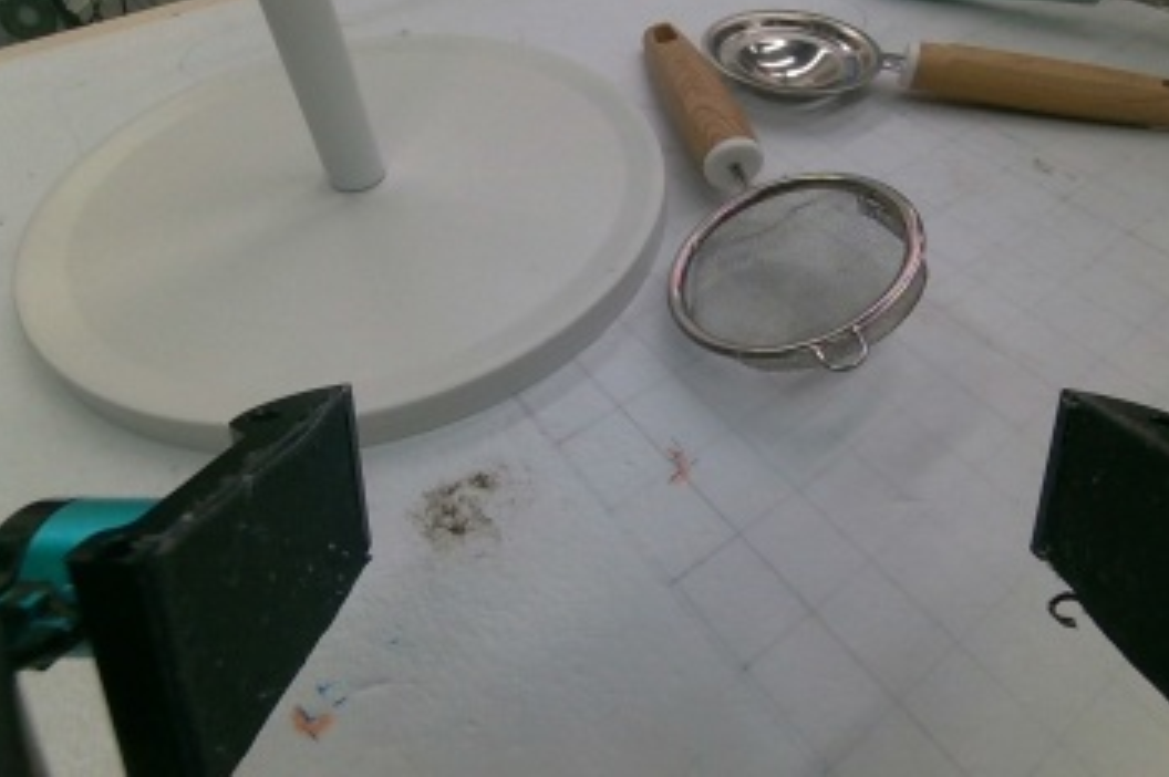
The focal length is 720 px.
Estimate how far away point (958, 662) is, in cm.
14.9
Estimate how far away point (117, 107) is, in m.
0.301
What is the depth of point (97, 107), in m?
0.301
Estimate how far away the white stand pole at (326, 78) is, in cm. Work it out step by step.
Real size ≈ 1.6 cm
Edges: (296, 90), (349, 70)
Apparent size = √((349 - 296)² + (90 - 70)²) = 57 px
Distance = focal length × real size / apparent size = 720 × 1.6 / 57 = 20.2 cm
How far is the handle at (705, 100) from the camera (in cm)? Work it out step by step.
Real size ≈ 2.1 cm
Edges: (674, 118), (727, 89)
Apparent size = √((727 - 674)² + (118 - 89)²) = 60 px
Distance = focal length × real size / apparent size = 720 × 2.1 / 60 = 25.2 cm
